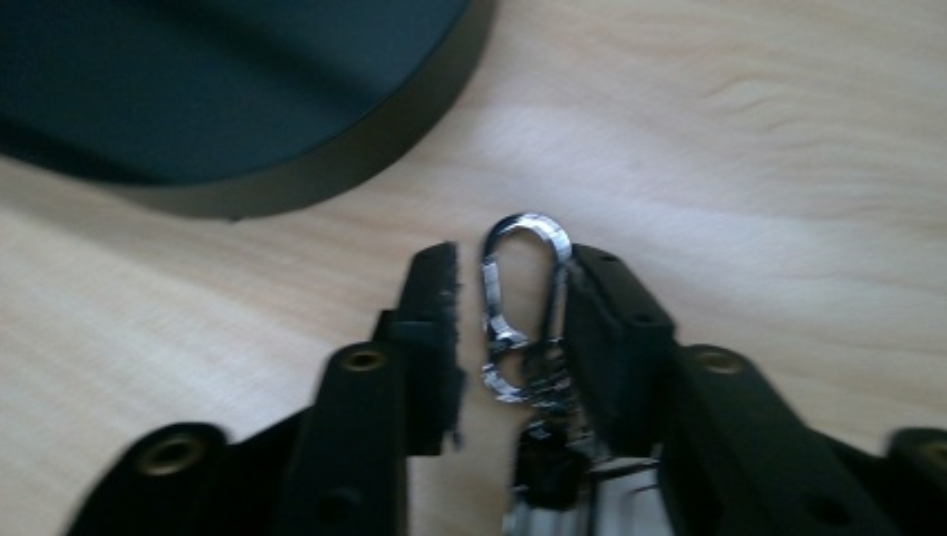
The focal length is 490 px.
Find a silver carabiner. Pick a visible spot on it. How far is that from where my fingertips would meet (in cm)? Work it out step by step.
Where the fingertips would meet: pixel (510, 305), depth ≈ 11.2 cm
Silver carabiner: pixel (508, 340), depth ≈ 12.3 cm
Ahead = object depth − fingertip depth = 12.3 − 11.2 = 1.1 cm
Right of the fingertips ≈ 0.0 cm
Down from the fingertips ≈ 1.0 cm
Distance = √(ahead² + right² + down²) = √(1.1² + 0.0² + 1.0²) = 1.5 cm
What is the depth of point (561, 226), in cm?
12.8
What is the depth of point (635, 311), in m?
0.08
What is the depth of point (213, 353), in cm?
12.7
